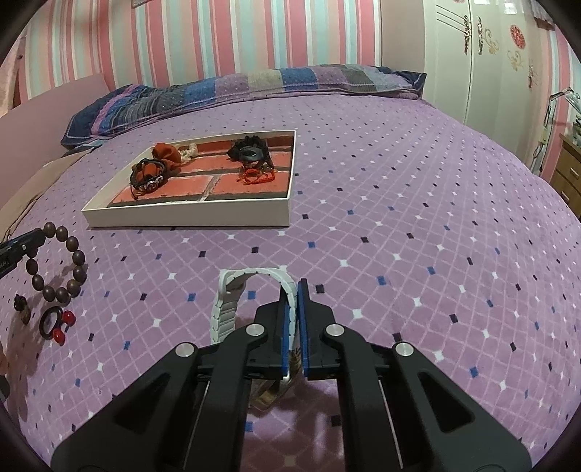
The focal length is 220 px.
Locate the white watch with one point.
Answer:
[250, 287]

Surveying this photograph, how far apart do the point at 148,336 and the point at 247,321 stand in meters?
0.084

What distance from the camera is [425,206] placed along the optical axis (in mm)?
247

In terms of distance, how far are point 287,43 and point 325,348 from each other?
1782 mm

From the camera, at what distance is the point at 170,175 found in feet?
1.129

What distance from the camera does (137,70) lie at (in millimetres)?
1122

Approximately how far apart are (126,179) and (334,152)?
40.4 centimetres

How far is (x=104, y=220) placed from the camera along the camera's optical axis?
0.244 metres

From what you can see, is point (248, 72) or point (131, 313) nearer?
point (131, 313)

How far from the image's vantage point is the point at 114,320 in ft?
0.477

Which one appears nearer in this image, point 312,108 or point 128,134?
point 312,108

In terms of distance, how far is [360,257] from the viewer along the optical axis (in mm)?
194

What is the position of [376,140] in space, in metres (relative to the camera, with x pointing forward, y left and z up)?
(0.424, -0.184, 0.192)

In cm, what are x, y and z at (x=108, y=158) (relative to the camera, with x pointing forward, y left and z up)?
(54.5, 61.2, 24.5)

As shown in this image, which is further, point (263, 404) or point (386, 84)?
point (386, 84)

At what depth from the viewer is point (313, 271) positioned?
0.186 meters

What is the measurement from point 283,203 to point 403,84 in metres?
1.250

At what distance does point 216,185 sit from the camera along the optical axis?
310 mm
